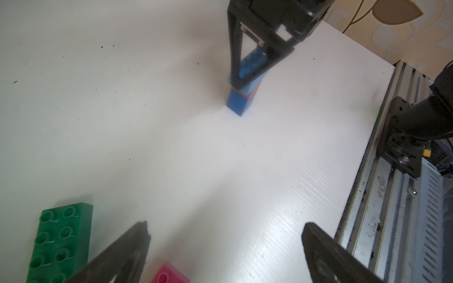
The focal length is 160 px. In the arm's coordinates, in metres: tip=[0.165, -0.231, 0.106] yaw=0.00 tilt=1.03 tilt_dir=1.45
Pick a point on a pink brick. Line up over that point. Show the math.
Pink brick: at (169, 272)
Going straight down, the gripper lands at: (209, 236)
Offset right in the picture ≈ -0.037 m
Offset up in the picture ≈ -0.028 m
Picture right, in the arm's axes = (cos(yaw), sin(yaw)) = (cos(0.00), sin(0.00)) = (1.000, 0.000)
Picture up, in the arm's axes = (-sin(yaw), cos(yaw)) = (0.000, 1.000)
Move = offset right × picture right + offset up × picture up = -0.037 × (1.000, 0.000) + (-0.028) × (0.000, 1.000) = (-0.037, -0.028) m
Target = tip + move = (0.165, -0.231) + (-0.037, -0.028) = (0.128, -0.259) m
Distance to move = √((-0.037)² + (-0.028)²) = 0.046 m
Lined up before the move (within 0.02 m)? 0.046 ≥ 0.02, so no
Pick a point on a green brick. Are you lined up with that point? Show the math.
Green brick: at (61, 242)
Going straight down, the gripper lands at: (209, 236)
Offset right in the picture ≈ -0.131 m
Offset up in the picture ≈ -0.005 m
Picture right, in the arm's axes = (cos(yaw), sin(yaw)) = (cos(0.00), sin(0.00)) = (1.000, 0.000)
Picture up, in the arm's axes = (-sin(yaw), cos(yaw)) = (0.000, 1.000)
Move = offset right × picture right + offset up × picture up = -0.131 × (1.000, 0.000) + (-0.005) × (0.000, 1.000) = (-0.131, -0.005) m
Target = tip + move = (0.165, -0.231) + (-0.131, -0.005) = (0.034, -0.236) m
Distance to move = √((-0.131)² + (-0.005)²) = 0.131 m
Lined up (within 0.02 m)? 0.131 ≥ 0.02, so no
